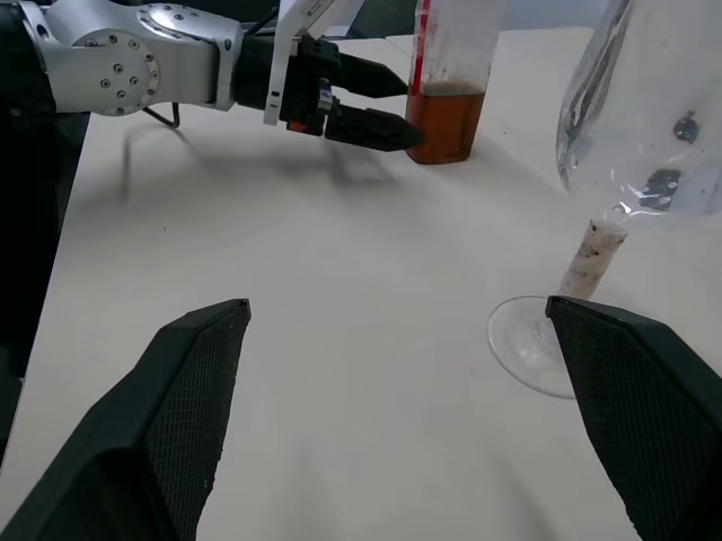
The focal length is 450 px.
how far away is the spot at (415, 151) from the camera in this shot
[cm] Leave out the unit.
37.2
How much distance separates the camera from the spot at (238, 216)? [cm] Leave out the unit.
31.0
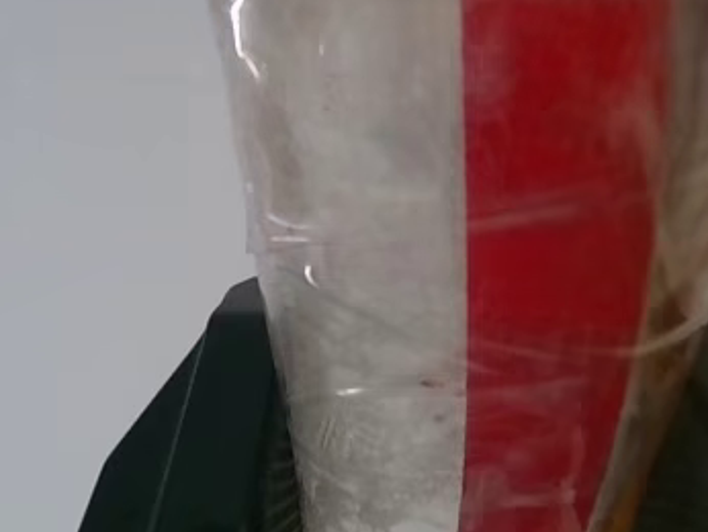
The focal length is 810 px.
how far away is the spot at (461, 328) from the camera in this shot
[cm] Leave out the unit.
6.4
How much distance separates the camera from the spot at (426, 518)? [cm] Leave out the unit.
7.3
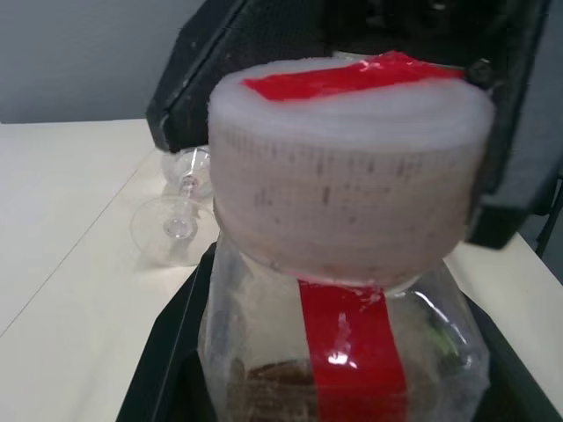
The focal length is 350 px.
how far away is the spot at (105, 327) from the camera in this shot
[cm] Leave out the unit.
23.7
How much distance separates the camera from the spot at (480, 329)? [cm] Leave out the unit.
6.6
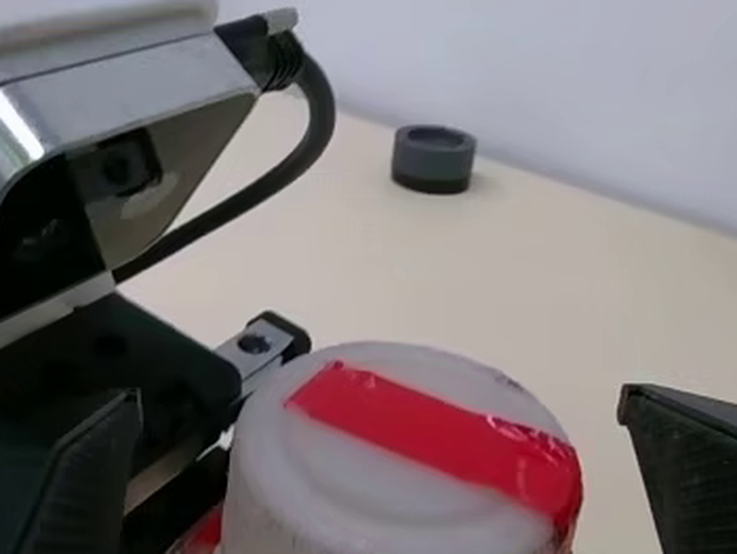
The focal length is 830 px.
how far away is the spot at (476, 456) from the camera in this shot
[cm] Leave out the unit.
10.2
How much distance separates the camera from the spot at (60, 146)? [cm] Leave out the unit.
8.8
